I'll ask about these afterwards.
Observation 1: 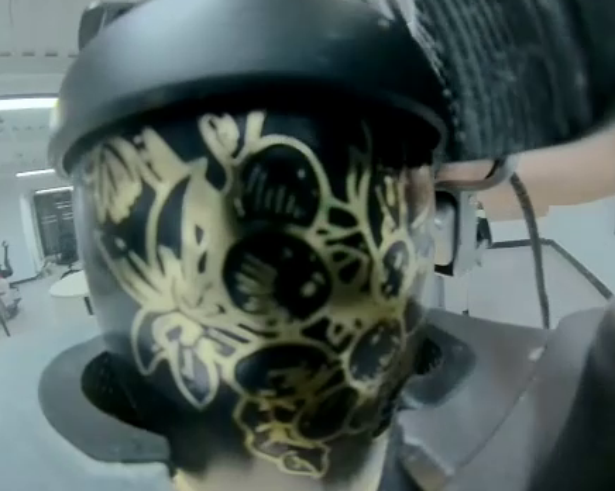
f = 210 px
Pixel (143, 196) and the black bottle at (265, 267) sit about 5 cm from each other.
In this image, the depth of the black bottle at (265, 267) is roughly 8 cm.
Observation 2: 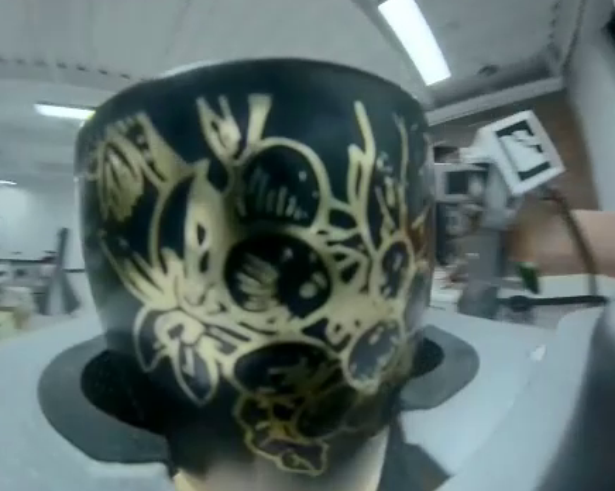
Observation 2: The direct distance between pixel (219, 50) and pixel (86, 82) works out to 130 cm.
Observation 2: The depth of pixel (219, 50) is 121 cm.
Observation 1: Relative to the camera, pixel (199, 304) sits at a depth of 7 cm.
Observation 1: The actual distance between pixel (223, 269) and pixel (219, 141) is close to 5 cm.
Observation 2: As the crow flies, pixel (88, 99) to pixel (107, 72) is 58 cm.
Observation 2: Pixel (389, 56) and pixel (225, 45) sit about 153 cm from each other.
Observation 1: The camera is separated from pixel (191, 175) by 7 cm.
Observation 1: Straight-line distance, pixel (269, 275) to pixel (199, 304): 3 cm.
